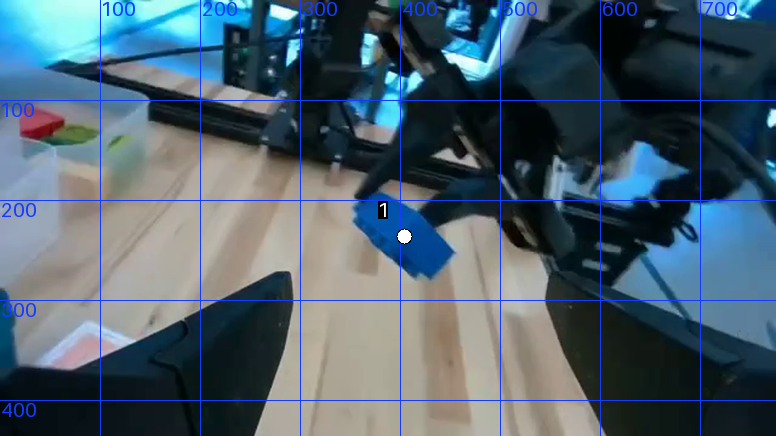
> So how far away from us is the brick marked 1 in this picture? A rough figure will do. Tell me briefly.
It's 0.19m away.
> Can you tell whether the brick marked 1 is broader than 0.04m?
no
